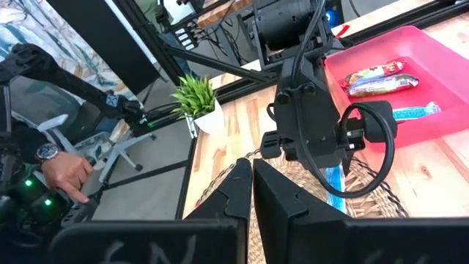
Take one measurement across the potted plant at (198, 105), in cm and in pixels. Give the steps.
Actual span ≈ 12.4 cm
Edge pixels: (197, 79), (199, 127)
Apparent span = sqrt((199 - 197)^2 + (127 - 79)^2) = 48 px
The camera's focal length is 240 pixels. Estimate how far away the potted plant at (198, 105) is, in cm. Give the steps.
Depth = focal length * actual span / apparent span = 240 * 12.4 / 48 = 62.0 cm
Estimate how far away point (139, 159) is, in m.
2.275
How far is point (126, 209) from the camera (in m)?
1.871
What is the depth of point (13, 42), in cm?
206.7
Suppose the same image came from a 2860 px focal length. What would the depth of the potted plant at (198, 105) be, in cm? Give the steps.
Depth = focal length * actual span / apparent span = 2860 * 12.4 / 48 = 738.8 cm
